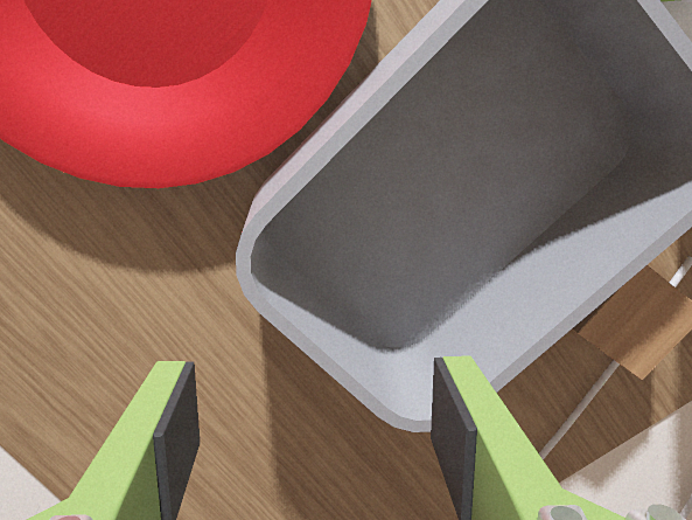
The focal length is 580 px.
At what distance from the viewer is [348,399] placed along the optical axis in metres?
0.313

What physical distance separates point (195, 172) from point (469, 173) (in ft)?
0.417

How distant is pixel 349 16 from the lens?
23.5 cm

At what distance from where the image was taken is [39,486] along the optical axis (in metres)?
0.317

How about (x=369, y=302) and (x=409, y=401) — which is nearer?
(x=409, y=401)

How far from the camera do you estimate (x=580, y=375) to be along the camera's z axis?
1.047ft

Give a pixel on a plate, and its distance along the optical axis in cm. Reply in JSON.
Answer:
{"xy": [139, 39], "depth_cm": 24.5}

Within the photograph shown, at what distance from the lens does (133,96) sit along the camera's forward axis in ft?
0.822

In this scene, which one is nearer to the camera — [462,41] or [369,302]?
[462,41]

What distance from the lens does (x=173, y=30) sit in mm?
245

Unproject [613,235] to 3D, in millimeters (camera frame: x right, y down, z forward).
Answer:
(110, -10, 245)

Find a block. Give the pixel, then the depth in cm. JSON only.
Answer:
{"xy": [641, 321], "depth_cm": 26.5}

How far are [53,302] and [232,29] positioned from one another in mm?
159

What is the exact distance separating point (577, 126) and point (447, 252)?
0.083 meters

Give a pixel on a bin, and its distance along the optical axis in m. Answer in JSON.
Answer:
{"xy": [491, 177], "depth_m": 0.278}

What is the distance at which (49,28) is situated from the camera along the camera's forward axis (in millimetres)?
241

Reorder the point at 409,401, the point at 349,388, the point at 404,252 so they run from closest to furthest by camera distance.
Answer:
1. the point at 349,388
2. the point at 409,401
3. the point at 404,252

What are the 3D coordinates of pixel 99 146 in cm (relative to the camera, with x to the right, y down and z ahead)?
(-10.7, -4.9, 24.6)

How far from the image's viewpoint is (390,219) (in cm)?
28.0

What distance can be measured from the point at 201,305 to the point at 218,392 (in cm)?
5.0
